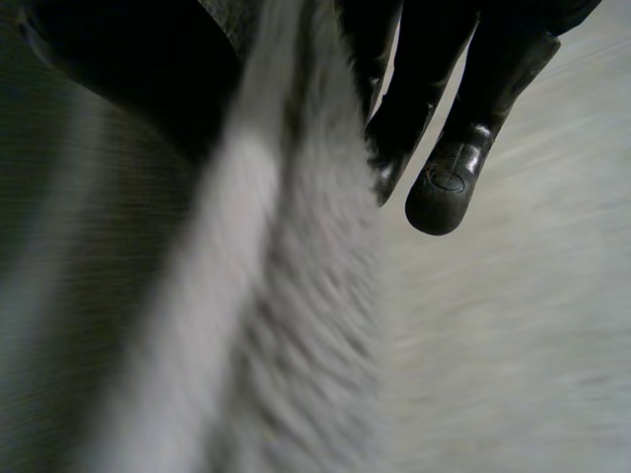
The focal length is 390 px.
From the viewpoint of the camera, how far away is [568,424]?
49.7 centimetres

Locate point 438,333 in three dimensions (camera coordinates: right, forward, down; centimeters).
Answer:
(18.1, 55.5, 14.4)

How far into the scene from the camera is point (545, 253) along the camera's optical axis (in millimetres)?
560

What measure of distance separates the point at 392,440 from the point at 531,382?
0.666 feet

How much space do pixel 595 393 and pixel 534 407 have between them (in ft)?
0.26

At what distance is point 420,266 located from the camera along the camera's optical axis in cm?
58.7

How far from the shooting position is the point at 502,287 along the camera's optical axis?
560mm

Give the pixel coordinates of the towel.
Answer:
(287,326)

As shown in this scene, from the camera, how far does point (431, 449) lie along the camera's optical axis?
1.677 ft

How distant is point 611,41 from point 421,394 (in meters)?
0.62

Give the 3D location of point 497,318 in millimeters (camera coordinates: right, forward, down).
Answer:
(263, 549, 122)

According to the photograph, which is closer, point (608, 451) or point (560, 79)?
point (608, 451)

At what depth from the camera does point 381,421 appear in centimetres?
51.8

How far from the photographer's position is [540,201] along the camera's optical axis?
57.9 centimetres

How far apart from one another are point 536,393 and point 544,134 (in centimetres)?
38.4

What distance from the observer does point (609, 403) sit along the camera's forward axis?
494 mm
